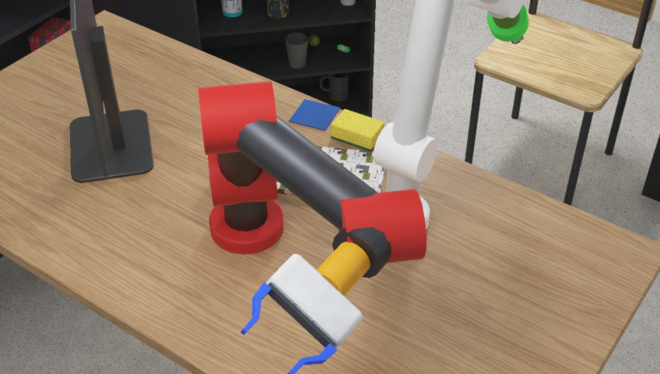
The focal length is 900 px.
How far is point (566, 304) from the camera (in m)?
1.609
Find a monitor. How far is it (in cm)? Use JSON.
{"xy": [99, 87], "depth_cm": 179.8}
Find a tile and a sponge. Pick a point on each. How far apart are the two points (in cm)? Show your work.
Tile: pixel (314, 114), depth ≈ 202.2 cm
Sponge: pixel (356, 129), depth ≈ 192.3 cm
Difference across the image ≈ 10.0 cm
Depth difference = 202.2 - 192.3 = 9.9 cm
Distance = sqrt(difference across the image^2 + depth difference^2) = sqrt(10.0^2 + 9.9^2) = 14.1 cm
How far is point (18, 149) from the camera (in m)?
1.940
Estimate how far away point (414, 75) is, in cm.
154.8
